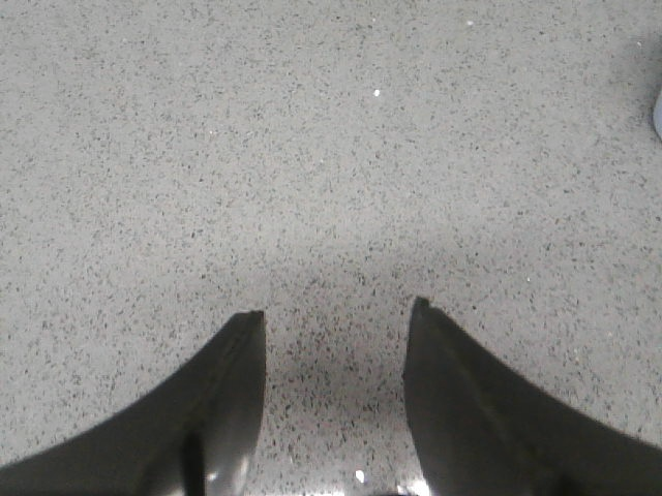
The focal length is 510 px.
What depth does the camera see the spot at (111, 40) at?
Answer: 37.4 centimeters
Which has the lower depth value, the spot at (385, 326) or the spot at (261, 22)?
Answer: The spot at (385, 326)
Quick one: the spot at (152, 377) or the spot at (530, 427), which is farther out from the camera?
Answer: The spot at (152, 377)
